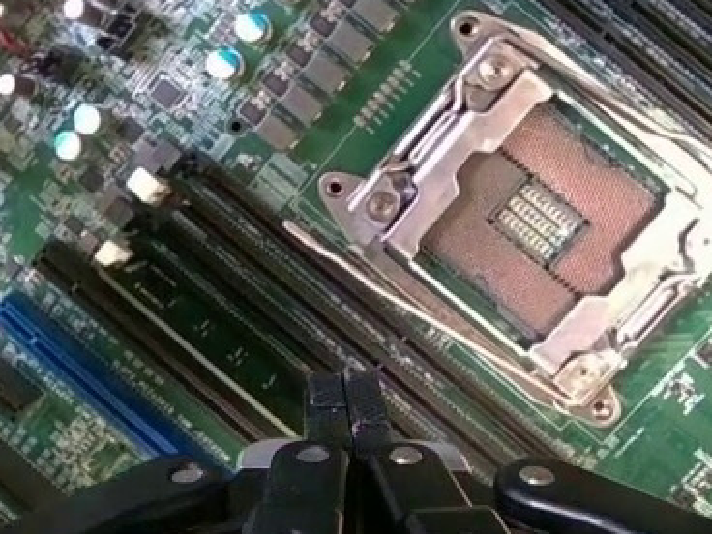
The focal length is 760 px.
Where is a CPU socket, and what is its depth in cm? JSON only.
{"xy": [542, 215], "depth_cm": 20.3}
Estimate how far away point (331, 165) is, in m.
0.210
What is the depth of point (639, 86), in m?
0.196
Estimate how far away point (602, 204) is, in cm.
19.9
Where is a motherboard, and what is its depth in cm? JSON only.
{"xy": [422, 93], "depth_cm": 20.5}
